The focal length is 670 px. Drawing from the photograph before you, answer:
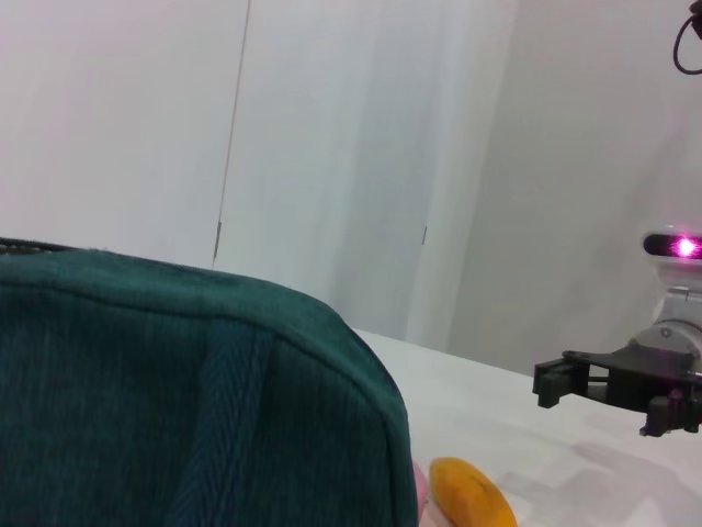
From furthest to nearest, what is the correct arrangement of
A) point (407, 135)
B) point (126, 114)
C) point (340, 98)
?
point (407, 135) > point (340, 98) > point (126, 114)

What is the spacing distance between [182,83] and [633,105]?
112.6cm

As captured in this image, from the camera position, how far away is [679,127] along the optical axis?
4.681 feet

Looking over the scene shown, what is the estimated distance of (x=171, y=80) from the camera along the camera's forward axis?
643mm

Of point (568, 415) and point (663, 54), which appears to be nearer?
point (568, 415)

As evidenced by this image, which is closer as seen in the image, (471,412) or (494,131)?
(471,412)

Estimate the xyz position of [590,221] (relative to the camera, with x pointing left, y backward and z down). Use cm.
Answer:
(-53.1, -144.8, -9.6)

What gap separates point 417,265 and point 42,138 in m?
0.881

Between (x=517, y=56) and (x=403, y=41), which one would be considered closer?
(x=403, y=41)

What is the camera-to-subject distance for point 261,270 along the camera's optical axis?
2.787 ft

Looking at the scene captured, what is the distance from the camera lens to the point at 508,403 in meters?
0.691

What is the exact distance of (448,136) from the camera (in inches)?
52.19

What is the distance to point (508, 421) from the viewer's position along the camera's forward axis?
2.070ft

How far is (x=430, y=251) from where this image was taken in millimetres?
1362

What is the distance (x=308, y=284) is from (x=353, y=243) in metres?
0.133

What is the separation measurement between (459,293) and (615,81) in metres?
0.571

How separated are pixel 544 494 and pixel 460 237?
1.043 m

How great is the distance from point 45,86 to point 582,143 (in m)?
1.215

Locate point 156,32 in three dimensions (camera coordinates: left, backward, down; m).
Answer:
(0.171, -0.613, -0.213)

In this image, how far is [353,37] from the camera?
0.937 m

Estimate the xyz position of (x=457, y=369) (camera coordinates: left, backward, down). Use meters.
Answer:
(-0.134, -0.787, 0.122)

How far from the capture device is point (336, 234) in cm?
100.6

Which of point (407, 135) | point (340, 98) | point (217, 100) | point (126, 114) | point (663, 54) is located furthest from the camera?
point (663, 54)
